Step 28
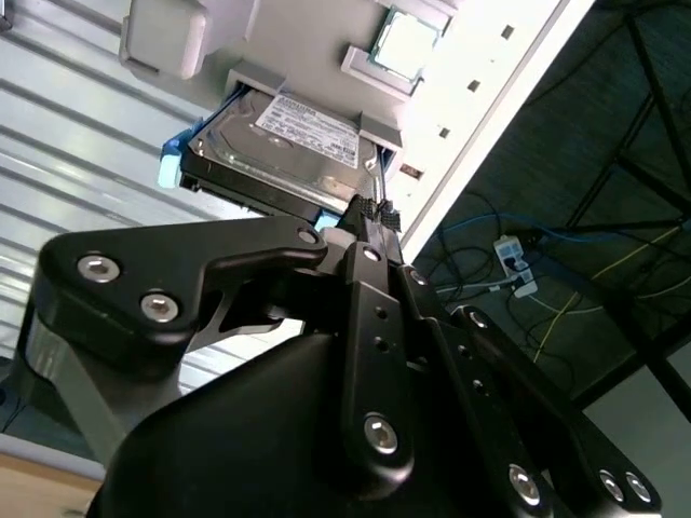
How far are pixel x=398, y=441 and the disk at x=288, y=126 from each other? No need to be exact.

It's about 0.22 m.

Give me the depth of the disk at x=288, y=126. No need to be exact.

Around 0.25 m.

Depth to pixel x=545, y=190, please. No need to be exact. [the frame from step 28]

Maybe 1.20 m.

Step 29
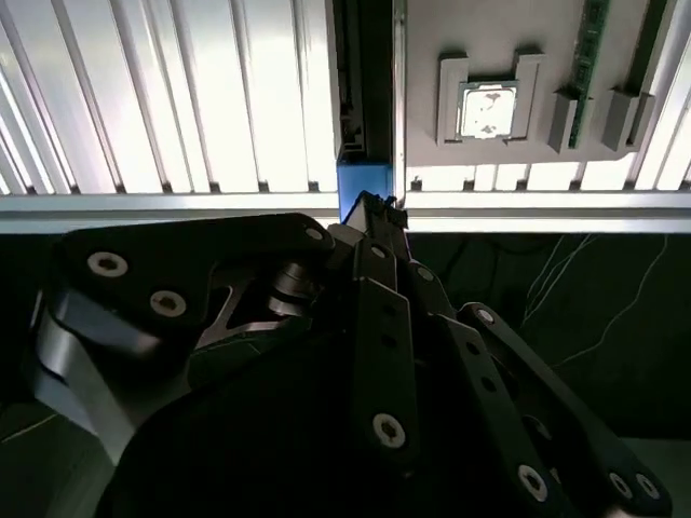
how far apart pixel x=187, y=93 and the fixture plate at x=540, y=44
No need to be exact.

I'd say 0.24 m.

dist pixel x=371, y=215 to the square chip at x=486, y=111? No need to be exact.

0.17 m

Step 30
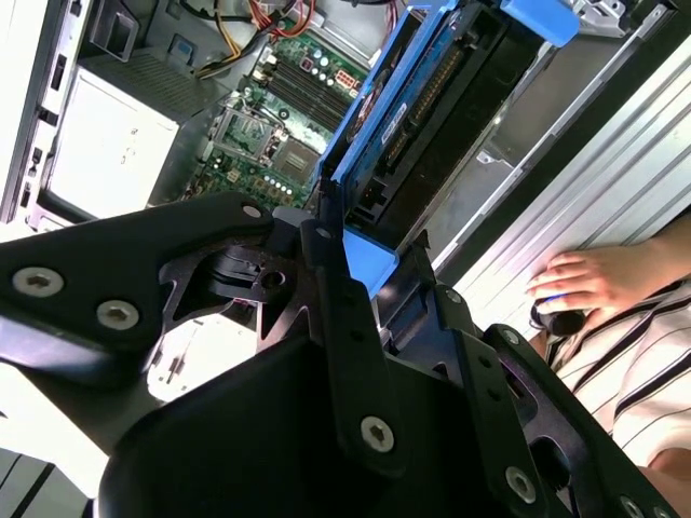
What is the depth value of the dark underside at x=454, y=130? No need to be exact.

0.13 m.

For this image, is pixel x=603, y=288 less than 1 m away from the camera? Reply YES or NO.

YES

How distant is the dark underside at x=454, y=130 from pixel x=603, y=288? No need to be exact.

I get 0.47 m.

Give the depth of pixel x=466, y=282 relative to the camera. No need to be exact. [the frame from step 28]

1.39 m.

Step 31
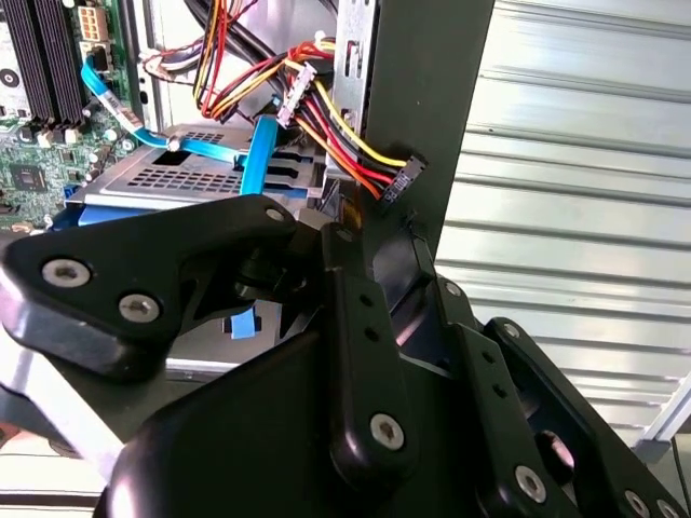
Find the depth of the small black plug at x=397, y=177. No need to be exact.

The depth is 0.15 m.

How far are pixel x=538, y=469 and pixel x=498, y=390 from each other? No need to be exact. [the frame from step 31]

Best guess: 0.02 m.

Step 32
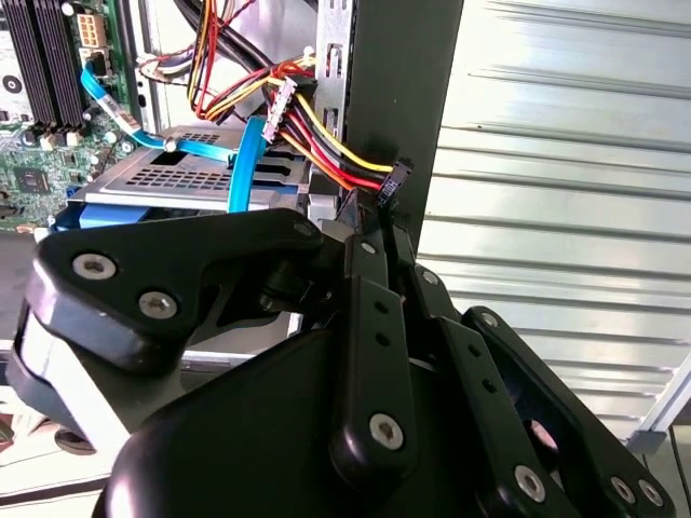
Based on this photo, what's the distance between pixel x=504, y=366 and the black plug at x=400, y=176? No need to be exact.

Roughly 0.07 m.

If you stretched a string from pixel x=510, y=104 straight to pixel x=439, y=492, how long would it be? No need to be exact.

I'd say 0.33 m.

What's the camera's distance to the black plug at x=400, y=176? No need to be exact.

0.15 m, roughly.

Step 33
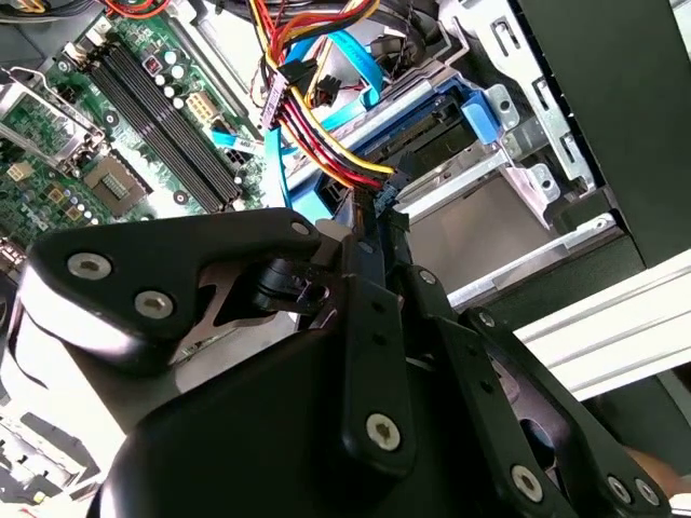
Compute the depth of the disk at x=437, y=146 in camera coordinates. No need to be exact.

Its depth is about 0.17 m.

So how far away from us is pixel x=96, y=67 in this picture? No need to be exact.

Looks like 0.30 m.

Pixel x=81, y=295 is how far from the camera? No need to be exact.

About 0.06 m.

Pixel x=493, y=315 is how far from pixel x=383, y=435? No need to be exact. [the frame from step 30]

It comes to 0.57 m.

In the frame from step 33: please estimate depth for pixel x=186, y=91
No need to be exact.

Roughly 0.30 m from the viewpoint.

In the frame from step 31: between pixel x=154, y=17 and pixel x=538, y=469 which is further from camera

Farther: pixel x=154, y=17

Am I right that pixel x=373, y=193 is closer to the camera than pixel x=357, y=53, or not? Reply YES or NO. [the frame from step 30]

YES

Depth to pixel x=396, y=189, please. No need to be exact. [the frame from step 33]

0.15 m.

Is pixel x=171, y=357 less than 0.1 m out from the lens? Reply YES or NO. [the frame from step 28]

YES

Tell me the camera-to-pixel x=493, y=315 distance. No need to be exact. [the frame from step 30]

Estimated at 0.60 m.

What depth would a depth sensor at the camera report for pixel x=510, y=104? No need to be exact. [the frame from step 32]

0.33 m from the camera.

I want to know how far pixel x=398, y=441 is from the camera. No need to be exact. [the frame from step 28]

Roughly 0.06 m.

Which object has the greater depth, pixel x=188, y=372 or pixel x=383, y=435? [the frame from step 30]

Pixel x=188, y=372 is the more distant one.

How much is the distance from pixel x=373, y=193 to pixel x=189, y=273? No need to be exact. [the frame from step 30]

Around 0.07 m, point to point.

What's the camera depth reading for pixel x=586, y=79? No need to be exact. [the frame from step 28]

Close to 1.04 m.

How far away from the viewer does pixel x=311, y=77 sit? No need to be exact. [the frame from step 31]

Looks like 0.14 m.

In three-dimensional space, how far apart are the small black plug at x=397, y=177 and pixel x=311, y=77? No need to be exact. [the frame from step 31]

It's about 0.04 m.

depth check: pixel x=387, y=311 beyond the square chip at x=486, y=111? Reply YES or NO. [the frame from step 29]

NO

